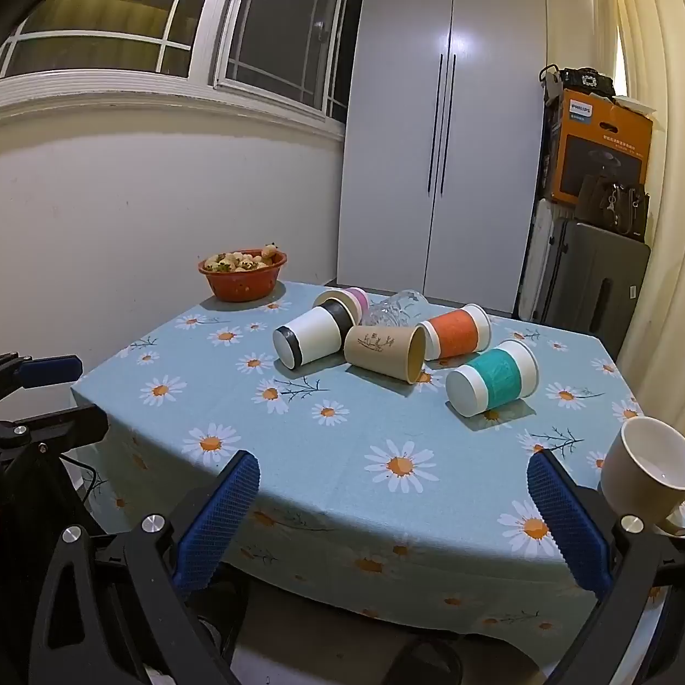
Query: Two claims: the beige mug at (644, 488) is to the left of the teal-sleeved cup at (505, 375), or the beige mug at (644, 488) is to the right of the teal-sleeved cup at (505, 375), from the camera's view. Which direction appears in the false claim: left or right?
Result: left
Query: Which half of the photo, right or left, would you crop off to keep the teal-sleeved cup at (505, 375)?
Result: left
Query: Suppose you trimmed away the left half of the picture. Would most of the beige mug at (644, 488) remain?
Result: yes
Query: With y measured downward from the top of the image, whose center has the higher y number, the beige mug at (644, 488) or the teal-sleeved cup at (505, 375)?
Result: the beige mug
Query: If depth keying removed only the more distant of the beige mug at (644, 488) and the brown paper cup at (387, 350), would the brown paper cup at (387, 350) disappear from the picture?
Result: yes
